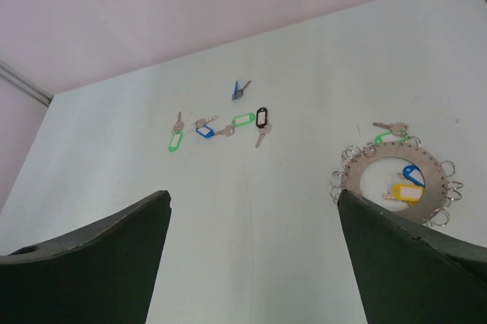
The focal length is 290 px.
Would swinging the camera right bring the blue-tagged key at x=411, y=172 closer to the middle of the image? yes
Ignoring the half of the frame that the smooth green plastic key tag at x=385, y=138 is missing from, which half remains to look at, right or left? right
